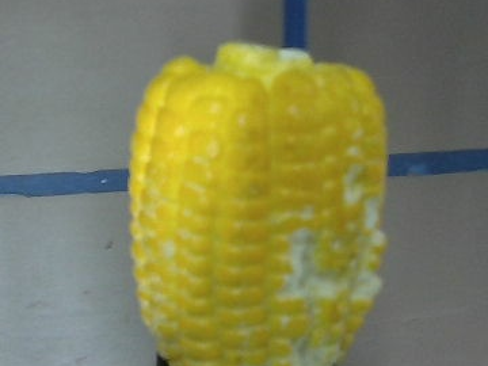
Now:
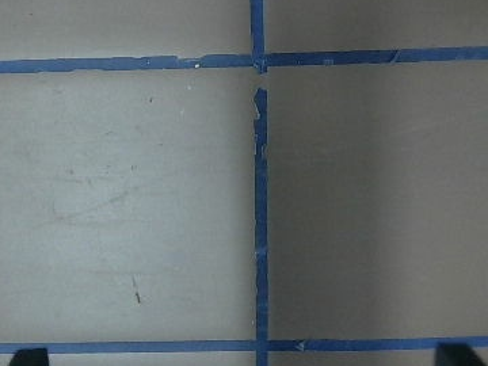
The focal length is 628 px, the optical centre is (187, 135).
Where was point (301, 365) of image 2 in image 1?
out of view
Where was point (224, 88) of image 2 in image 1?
hidden
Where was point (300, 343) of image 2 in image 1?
out of view
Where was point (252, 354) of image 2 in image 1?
out of view
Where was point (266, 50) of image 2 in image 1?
hidden
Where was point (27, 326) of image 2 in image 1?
out of view
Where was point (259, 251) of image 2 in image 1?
out of view
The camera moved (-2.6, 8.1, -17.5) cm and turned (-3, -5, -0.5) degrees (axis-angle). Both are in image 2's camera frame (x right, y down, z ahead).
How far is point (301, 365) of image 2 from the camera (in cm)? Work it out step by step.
Same point in image 1: out of view, so can't triangulate
Estimated depth: about 53.2 cm
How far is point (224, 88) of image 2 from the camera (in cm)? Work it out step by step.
Same point in image 1: hidden, so can't triangulate
Estimated depth: about 48.9 cm
